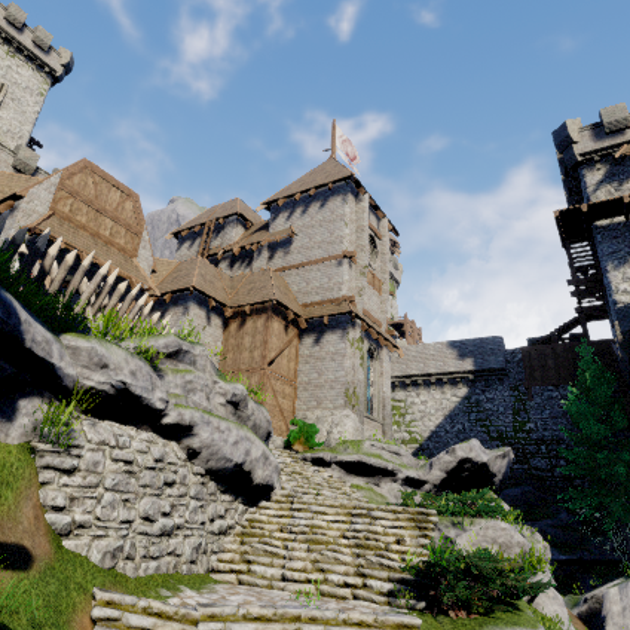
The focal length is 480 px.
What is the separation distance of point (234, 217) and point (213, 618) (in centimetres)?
2843

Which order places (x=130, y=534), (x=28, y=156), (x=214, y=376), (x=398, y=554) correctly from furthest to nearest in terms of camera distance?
(x=28, y=156) → (x=214, y=376) → (x=398, y=554) → (x=130, y=534)

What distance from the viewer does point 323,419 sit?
24.2 meters

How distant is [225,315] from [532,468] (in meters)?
23.7

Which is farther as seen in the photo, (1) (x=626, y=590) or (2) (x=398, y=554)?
(1) (x=626, y=590)

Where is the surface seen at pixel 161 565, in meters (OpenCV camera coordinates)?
(-3.15, 5.03, 9.85)

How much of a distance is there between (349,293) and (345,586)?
17.6m

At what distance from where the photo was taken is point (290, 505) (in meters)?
14.2

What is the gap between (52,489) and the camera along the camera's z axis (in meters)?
7.96

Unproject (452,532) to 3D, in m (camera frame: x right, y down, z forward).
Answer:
(3.48, 5.55, 13.10)

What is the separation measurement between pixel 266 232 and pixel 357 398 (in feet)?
43.1

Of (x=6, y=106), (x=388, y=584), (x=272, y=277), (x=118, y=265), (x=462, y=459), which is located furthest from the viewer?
(x=6, y=106)

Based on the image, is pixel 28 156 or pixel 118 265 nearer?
pixel 118 265

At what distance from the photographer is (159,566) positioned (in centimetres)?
982

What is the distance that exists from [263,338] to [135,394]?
47.4ft

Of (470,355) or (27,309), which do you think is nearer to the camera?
(27,309)

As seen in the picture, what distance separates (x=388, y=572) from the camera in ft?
37.5

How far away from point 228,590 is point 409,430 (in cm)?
3070

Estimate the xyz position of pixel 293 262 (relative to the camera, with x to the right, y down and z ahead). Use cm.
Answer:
(-143, -337, 2951)

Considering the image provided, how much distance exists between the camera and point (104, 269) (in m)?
12.8

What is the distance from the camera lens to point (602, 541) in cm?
2827

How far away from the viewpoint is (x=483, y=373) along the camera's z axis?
124 ft

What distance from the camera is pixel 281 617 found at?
8.66 metres
